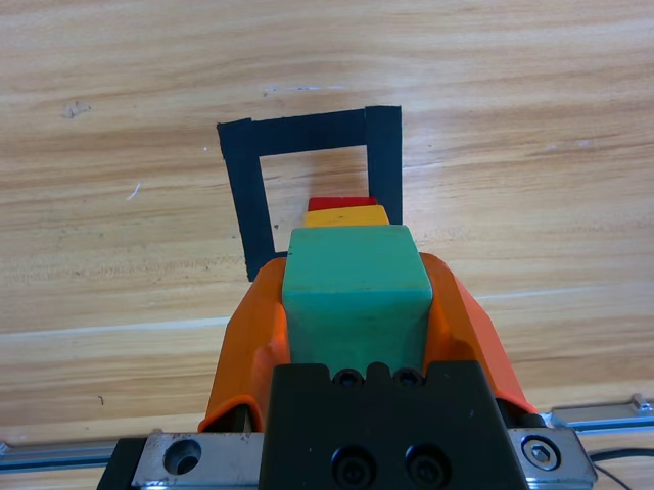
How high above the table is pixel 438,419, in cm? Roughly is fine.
18 centimeters
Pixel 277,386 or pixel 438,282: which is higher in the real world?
Pixel 277,386
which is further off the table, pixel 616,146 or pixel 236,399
Pixel 236,399
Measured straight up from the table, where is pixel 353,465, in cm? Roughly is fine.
19 centimeters
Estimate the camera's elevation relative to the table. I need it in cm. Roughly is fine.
23 centimeters
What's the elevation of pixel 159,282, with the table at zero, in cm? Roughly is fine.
0 centimeters
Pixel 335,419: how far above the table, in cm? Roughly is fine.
18 centimeters
